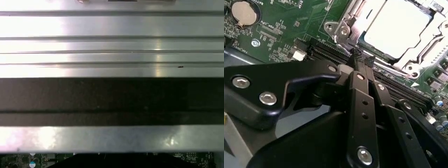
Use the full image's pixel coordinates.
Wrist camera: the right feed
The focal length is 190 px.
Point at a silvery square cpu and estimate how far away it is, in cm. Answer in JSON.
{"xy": [397, 24], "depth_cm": 15.1}
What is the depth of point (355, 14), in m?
0.150
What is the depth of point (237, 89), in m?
0.069
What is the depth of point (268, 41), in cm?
17.1
